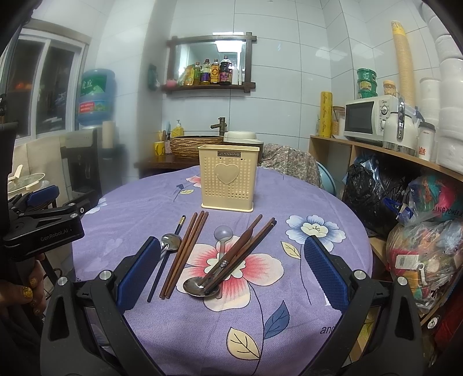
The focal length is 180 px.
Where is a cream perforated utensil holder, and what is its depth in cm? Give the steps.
Location: (229, 167)
Edge pixels: (200, 174), (255, 179)
Apparent size = √((255 - 200)² + (179 - 174)²) = 55 px
Actual size ≈ 13.0 cm
Distance from the camera = focal length · actual size / apparent size = 180 · 13.0 / 55 = 42.5 cm
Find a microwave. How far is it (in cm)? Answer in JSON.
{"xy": [367, 115], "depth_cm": 70.7}
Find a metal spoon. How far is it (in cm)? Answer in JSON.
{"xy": [222, 232], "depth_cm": 33.1}
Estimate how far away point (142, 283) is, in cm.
7.9
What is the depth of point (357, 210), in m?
0.65
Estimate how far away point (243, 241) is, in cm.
30.1
